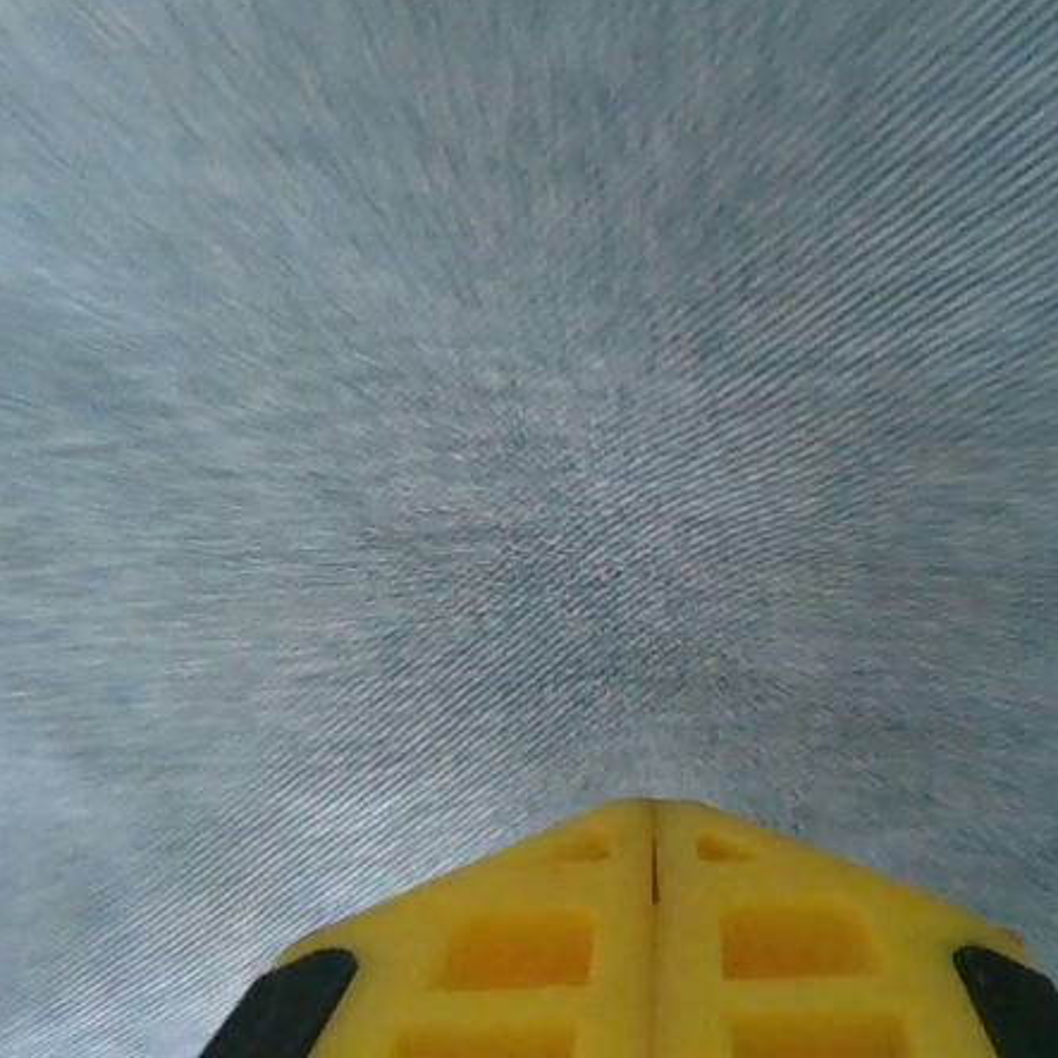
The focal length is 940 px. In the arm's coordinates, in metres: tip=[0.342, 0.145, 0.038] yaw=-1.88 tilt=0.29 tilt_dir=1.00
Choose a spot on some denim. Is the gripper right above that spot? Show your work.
Denim: at (643, 342)
Going straight down, the gripper lands at: (712, 688)
Gap right in the picture ≈ -0.008 m
Gap up in the picture ≈ 0.045 m
Picture right, in the arm's axes = (cos(yaw), sin(yaw)) = (cos(-1.88), sin(-1.88)) = (-0.304, -0.953)
Picture up, in the arm's axes = (-sin(yaw), cos(yaw)) = (0.953, -0.304)
Move = gap right × picture right + gap up × picture up = -0.008 × (-0.304, -0.953) + 0.045 × (0.953, -0.304) = (0.045, -0.006) m
New position = tip + move = (0.342, 0.145) + (0.045, -0.006) = (0.387, 0.139) m
Distance to move = √(0.045² + (-0.006)²) = 0.045 m
Lined up (within 0.02 m)? 0.045 ≥ 0.02, so no
